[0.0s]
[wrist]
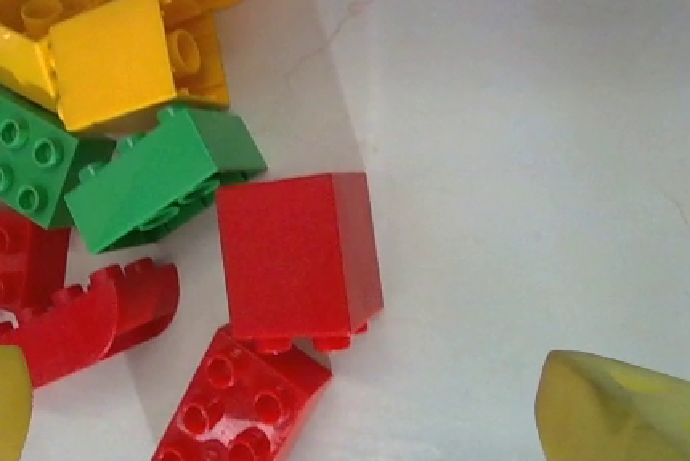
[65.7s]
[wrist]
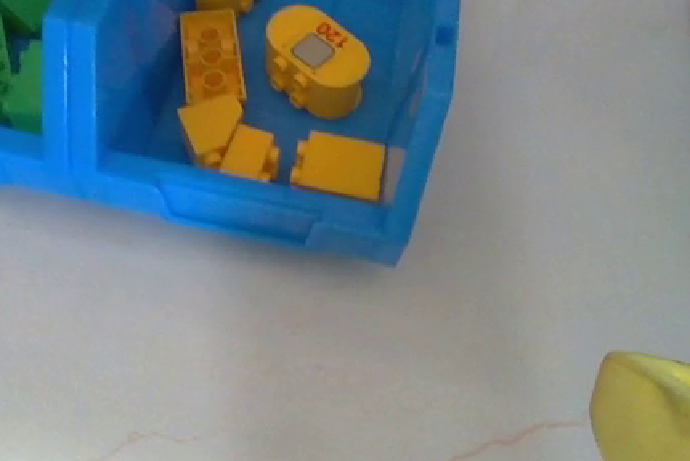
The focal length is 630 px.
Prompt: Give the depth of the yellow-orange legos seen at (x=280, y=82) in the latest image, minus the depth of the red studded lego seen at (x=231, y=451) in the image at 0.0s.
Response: 187 mm

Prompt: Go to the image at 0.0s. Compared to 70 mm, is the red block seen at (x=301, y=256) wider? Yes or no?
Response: no

